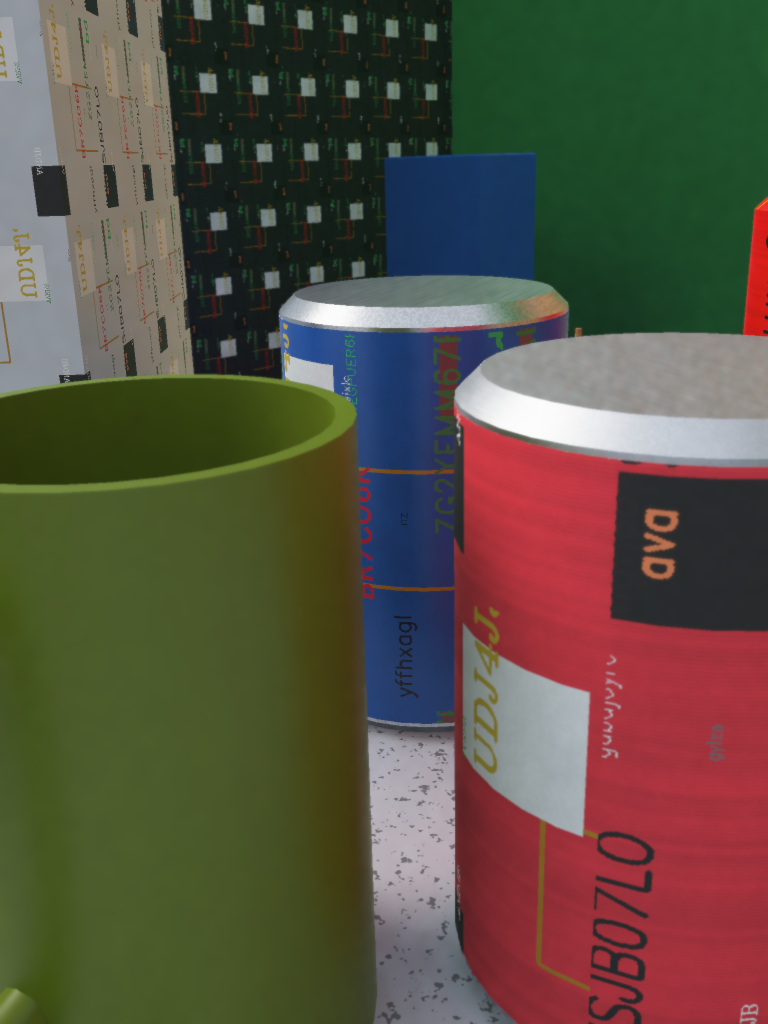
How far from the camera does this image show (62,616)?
11.9 centimetres

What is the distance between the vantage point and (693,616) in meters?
0.130

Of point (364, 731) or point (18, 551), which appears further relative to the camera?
point (364, 731)

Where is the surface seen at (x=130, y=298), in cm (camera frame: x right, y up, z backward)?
(-8.1, 6.8, -32.0)

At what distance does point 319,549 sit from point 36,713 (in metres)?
0.041

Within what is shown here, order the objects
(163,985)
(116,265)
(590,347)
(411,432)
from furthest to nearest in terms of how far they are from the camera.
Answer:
1. (116,265)
2. (411,432)
3. (590,347)
4. (163,985)

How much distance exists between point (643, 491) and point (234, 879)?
75mm

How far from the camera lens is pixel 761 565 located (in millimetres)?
126

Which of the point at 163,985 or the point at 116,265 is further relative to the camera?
the point at 116,265

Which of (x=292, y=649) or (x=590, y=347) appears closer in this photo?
(x=292, y=649)

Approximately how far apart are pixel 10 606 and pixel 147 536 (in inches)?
0.74

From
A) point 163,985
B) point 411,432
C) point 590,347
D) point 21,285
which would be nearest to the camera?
point 163,985

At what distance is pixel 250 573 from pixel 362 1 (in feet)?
11.528

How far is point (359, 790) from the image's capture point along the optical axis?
15.5 cm

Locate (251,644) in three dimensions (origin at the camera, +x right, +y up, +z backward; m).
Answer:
(-0.017, -0.017, -0.127)

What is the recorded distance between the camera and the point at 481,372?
156mm

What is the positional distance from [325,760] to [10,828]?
0.140 feet

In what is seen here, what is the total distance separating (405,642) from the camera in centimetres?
25.0

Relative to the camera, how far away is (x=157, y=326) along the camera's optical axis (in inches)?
14.12

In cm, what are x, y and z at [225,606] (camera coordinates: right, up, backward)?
(-2.0, -1.2, -12.4)

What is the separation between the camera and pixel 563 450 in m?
0.131

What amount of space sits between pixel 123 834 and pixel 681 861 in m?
0.077

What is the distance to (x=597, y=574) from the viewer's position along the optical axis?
0.133 metres
